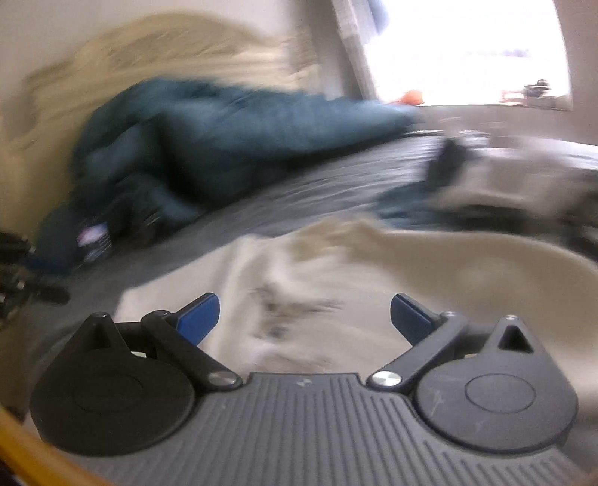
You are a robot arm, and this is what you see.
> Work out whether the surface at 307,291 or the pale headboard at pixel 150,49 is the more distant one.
the pale headboard at pixel 150,49
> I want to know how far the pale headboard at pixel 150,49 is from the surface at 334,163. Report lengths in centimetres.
~98.5 centimetres
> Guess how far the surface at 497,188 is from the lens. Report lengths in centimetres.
~24.5 centimetres
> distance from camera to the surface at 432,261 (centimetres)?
~25.0 centimetres
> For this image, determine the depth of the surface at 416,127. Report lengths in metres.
~1.260 metres
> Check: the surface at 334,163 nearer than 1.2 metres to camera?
yes
